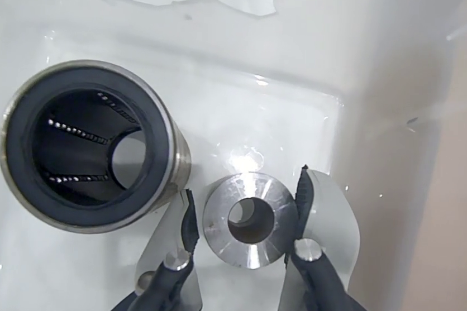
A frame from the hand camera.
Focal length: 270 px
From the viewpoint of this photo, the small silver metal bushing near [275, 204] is 10.3 cm away.
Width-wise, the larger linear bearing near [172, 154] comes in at 5.1 cm.
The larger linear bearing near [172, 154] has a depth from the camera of 8.4 cm.
